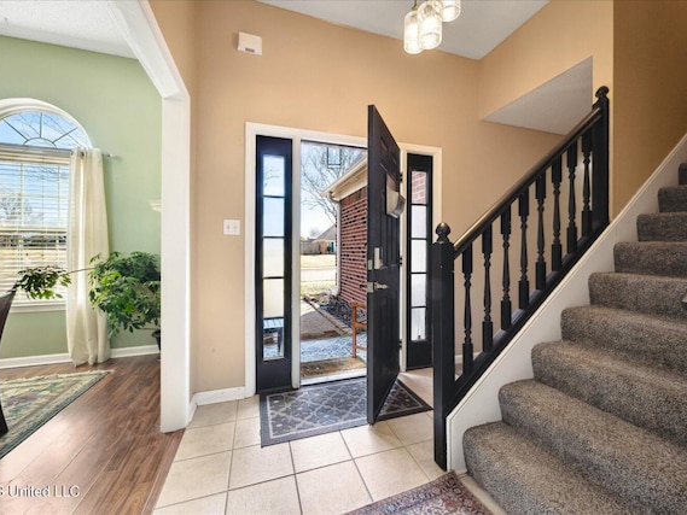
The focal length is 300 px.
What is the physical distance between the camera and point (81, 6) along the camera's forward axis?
2623 millimetres

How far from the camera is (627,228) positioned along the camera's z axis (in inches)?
74.7

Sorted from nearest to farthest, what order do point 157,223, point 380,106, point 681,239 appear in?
point 681,239
point 380,106
point 157,223

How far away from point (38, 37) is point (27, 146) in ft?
3.49

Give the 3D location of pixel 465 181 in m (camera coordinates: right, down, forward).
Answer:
(1.27, -0.79, 2.99)

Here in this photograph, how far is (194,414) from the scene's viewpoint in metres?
2.18

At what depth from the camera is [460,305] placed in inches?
117

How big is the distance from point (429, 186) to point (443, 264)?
1.59 m

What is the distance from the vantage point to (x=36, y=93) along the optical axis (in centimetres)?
314

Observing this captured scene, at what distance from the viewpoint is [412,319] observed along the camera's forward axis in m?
2.89

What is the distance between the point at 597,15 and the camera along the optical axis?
199 centimetres

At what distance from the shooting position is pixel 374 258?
1965 millimetres

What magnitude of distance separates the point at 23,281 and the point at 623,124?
171 inches

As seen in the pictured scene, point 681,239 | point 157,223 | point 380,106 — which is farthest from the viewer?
point 157,223

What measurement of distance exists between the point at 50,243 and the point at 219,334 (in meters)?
2.38

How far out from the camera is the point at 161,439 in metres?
1.89

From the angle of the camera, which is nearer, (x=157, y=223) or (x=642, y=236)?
(x=642, y=236)

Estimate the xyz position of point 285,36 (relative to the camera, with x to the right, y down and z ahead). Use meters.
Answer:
(-0.47, -1.83, 2.47)

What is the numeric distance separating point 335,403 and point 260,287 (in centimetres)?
109

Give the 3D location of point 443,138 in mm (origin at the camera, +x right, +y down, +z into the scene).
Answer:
(1018, -1205, 2932)

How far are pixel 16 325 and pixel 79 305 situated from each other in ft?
1.95

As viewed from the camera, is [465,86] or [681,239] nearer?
[681,239]

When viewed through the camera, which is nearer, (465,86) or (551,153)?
(551,153)
